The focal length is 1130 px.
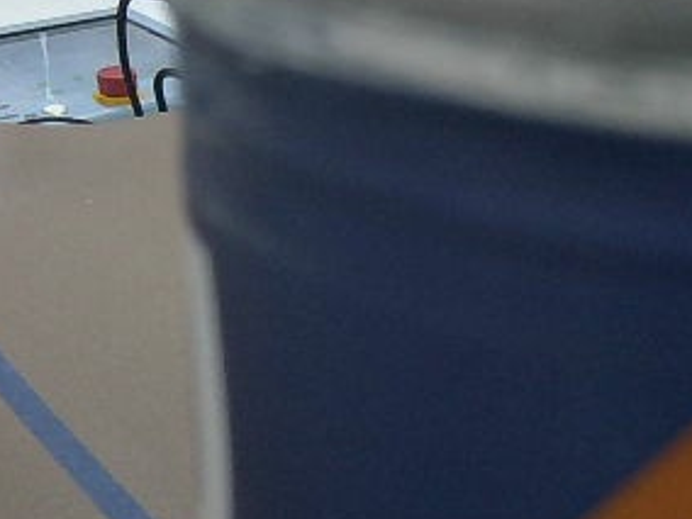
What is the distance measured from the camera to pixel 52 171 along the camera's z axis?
0.553 m

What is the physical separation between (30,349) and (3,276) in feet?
0.188

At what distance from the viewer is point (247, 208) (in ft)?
0.618

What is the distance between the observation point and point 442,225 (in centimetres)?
15.2

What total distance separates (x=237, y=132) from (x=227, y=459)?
0.056m

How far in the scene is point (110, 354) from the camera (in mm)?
416

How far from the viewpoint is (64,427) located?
37.7 centimetres

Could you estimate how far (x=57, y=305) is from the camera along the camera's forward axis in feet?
1.460

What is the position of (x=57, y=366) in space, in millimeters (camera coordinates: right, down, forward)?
(-101, 38, 408)

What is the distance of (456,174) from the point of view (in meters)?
0.150

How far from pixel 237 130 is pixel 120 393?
0.719 ft

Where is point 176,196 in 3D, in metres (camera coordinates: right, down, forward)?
(-0.078, -0.029, 0.536)

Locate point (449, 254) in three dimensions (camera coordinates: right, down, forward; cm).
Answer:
(1.4, -0.1, 15.2)

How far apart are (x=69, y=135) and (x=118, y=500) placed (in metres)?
0.291

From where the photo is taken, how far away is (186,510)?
1.120 feet

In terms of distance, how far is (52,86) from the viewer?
87.2cm
